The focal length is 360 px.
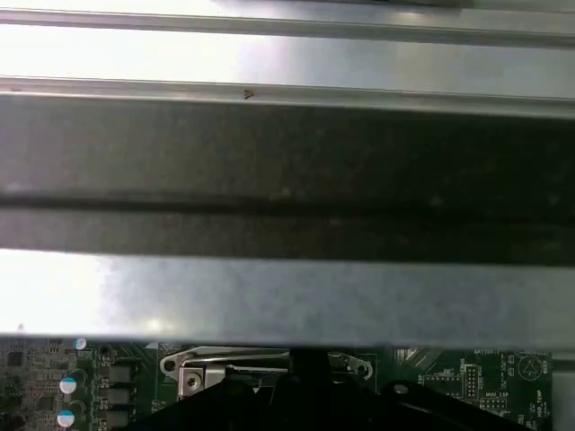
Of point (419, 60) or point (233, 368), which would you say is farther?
point (419, 60)

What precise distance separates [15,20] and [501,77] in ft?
0.925

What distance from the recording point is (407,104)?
0.676 ft

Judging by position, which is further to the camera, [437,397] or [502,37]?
[502,37]

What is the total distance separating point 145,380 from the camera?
17.1 cm

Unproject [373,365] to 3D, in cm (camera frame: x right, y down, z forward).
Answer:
(4.3, 7.2, 17.5)

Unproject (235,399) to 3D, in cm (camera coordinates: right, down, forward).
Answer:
(-1.4, 5.2, 10.2)

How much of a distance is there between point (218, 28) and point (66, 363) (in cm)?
19.6

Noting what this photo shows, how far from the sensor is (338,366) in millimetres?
173

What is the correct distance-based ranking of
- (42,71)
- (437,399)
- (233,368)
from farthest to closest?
1. (42,71)
2. (233,368)
3. (437,399)

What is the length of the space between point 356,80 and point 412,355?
0.503 ft

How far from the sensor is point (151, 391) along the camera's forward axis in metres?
0.171

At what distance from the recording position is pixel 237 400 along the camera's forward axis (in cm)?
10.2

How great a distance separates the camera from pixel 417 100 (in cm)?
20.7

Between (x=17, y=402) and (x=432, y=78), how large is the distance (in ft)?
0.909

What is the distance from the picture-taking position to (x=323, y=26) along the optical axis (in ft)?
0.679

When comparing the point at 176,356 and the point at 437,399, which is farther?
the point at 176,356

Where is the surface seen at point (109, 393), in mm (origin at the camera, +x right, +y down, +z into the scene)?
(-82, 81, 165)

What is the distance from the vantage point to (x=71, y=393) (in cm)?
16.9

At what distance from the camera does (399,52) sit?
208 mm

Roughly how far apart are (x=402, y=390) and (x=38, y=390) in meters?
0.170

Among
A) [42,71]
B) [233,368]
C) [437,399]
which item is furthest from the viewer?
[42,71]

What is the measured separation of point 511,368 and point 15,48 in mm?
319
